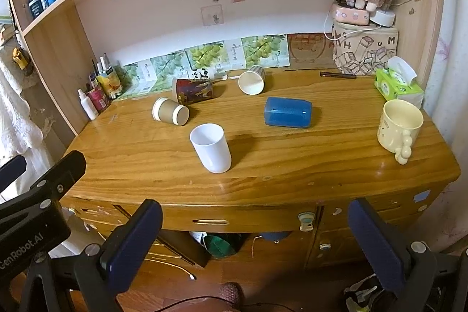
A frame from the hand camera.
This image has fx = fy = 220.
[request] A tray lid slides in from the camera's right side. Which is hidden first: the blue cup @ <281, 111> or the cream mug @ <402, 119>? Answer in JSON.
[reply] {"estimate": "the cream mug"}
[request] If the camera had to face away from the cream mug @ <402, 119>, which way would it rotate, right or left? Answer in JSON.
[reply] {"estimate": "left"}
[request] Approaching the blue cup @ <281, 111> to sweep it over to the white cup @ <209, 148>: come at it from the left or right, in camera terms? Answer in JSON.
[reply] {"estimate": "right"}
